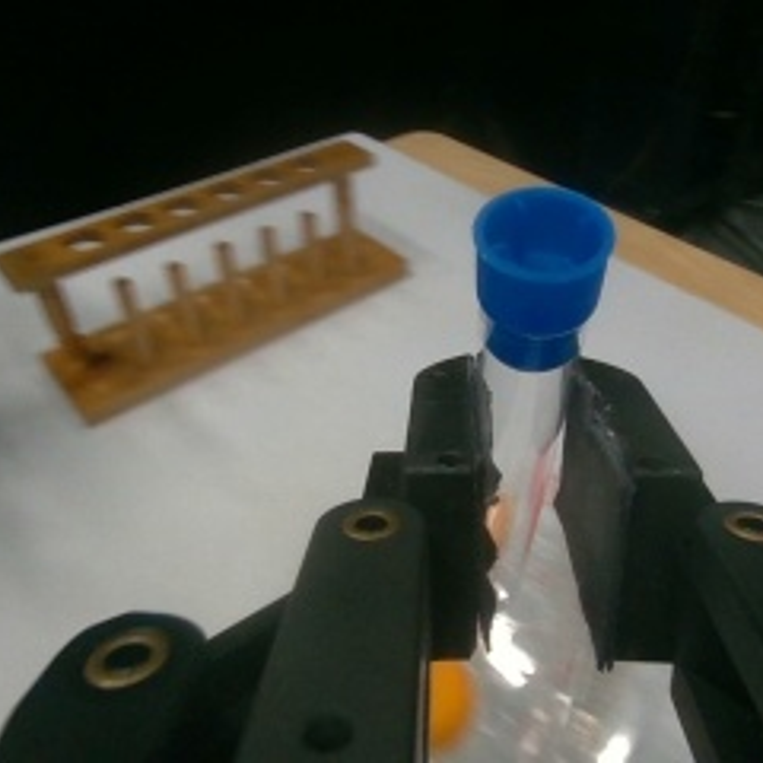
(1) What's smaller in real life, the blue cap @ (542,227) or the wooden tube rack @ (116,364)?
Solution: the blue cap
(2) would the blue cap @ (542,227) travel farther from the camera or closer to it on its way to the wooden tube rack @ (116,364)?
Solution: farther
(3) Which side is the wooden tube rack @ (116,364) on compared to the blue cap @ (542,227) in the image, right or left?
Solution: left
